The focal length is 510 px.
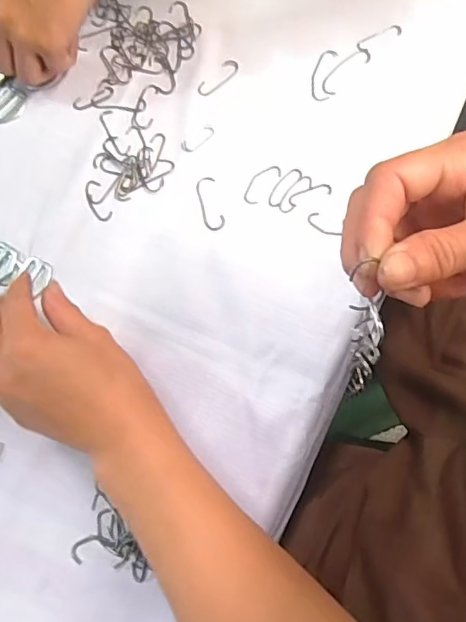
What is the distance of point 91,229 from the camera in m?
0.41

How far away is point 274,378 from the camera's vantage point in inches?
14.19

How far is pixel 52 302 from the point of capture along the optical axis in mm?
340

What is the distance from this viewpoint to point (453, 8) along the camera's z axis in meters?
0.41

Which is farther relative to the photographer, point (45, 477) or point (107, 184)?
point (107, 184)

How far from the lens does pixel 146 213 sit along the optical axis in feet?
1.32

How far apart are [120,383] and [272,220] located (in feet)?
0.55

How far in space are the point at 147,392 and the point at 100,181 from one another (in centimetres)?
19.4

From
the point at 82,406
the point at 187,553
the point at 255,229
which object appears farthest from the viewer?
the point at 255,229

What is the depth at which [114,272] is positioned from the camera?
1.294ft

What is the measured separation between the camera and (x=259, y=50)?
1.396 feet

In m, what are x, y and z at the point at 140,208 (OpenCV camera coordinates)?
(-0.069, -0.079, 0.405)

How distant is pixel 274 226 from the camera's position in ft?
1.27

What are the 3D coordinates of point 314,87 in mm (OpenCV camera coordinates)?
(68, -184, 411)

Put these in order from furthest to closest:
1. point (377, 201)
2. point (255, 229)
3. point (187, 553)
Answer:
point (255, 229)
point (187, 553)
point (377, 201)

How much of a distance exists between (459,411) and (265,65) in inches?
12.97

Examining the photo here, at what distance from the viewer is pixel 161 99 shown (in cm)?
42.6

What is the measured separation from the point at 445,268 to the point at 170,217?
25.5 centimetres

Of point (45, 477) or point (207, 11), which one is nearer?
point (45, 477)

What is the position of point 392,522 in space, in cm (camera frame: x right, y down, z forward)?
(12.2, 16.0, 37.9)

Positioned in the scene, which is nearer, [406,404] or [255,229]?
[255,229]

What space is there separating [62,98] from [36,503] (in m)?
0.31

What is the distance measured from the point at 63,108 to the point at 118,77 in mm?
51
